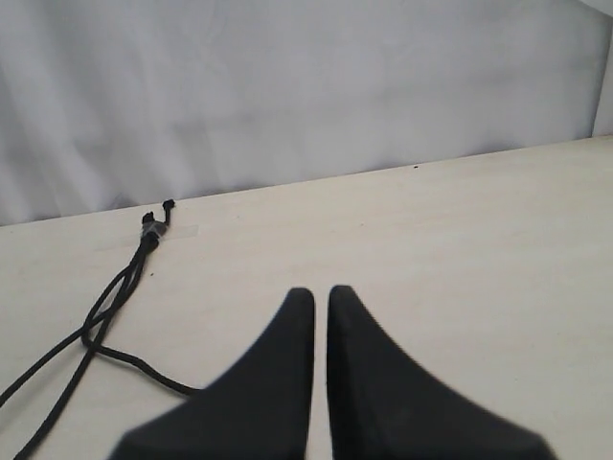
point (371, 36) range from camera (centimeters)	64.1
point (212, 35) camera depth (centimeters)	64.5
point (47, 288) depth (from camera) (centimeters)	57.5
